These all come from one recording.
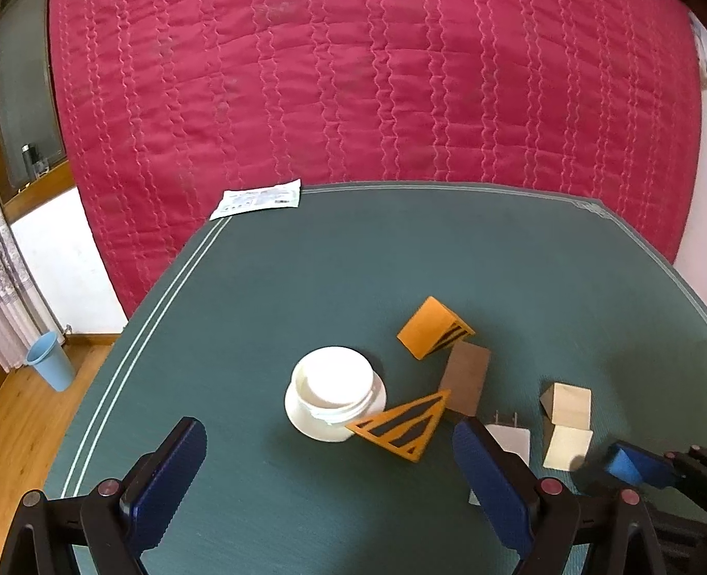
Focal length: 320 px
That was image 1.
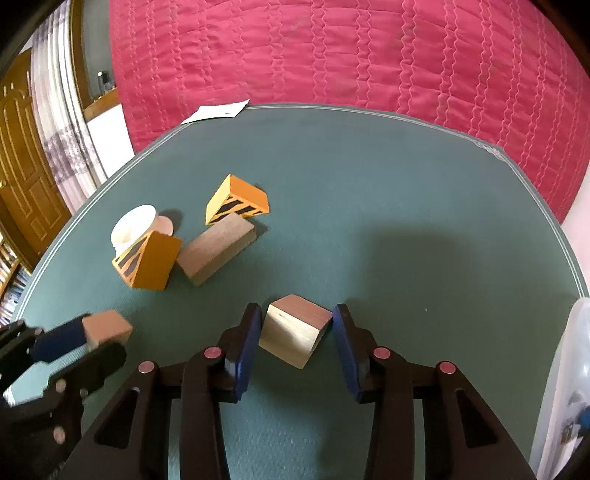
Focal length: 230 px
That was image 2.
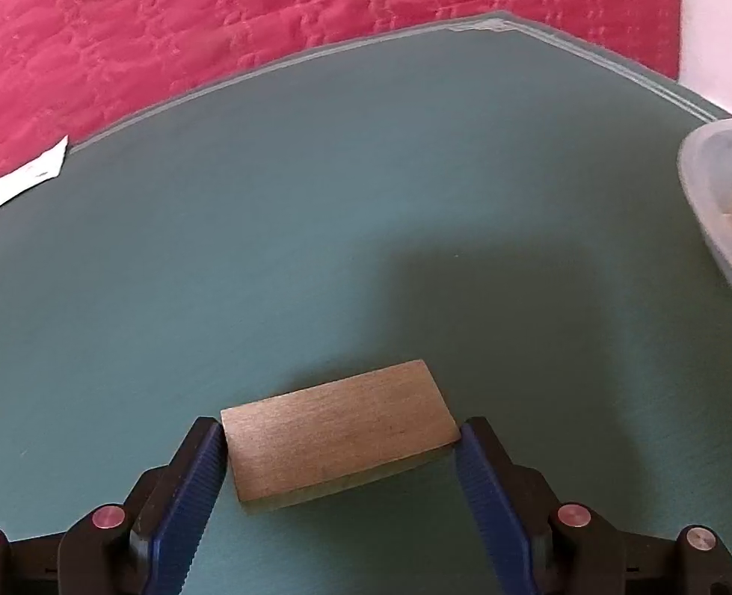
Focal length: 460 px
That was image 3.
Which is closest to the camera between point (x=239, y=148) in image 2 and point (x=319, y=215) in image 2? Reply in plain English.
In the depth comparison of point (x=239, y=148) in image 2 and point (x=319, y=215) in image 2, the closer one is point (x=319, y=215) in image 2.
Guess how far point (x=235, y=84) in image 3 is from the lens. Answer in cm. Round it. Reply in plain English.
In camera coordinates, point (x=235, y=84) in image 3 has a depth of 49 centimeters.
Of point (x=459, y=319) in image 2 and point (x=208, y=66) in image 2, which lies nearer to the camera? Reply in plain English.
From the camera's viewpoint, the closer of point (x=459, y=319) in image 2 and point (x=208, y=66) in image 2 is point (x=459, y=319) in image 2.
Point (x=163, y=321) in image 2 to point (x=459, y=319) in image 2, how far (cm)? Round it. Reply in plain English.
Taking depth into account, point (x=163, y=321) in image 2 and point (x=459, y=319) in image 2 are 20 centimeters apart.
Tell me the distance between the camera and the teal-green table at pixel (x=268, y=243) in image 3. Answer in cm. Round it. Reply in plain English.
The depth of the teal-green table at pixel (x=268, y=243) in image 3 is 25 centimeters.
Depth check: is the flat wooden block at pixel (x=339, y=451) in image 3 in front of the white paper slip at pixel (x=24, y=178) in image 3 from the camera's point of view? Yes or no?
yes
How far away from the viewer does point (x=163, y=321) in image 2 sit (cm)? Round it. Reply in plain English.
The distance between the lens and point (x=163, y=321) in image 2 is 13 centimeters.
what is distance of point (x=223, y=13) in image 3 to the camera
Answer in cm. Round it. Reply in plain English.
In camera coordinates, point (x=223, y=13) in image 3 has a depth of 50 centimeters.
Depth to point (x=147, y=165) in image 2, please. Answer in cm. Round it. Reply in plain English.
The camera is separated from point (x=147, y=165) in image 2 by 29 centimeters.
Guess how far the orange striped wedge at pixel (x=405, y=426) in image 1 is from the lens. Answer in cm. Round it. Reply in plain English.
The image puts the orange striped wedge at pixel (x=405, y=426) in image 1 at a depth of 15 centimeters.
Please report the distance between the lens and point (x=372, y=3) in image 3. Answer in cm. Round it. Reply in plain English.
Point (x=372, y=3) in image 3 appears at a camera distance of 55 centimeters.
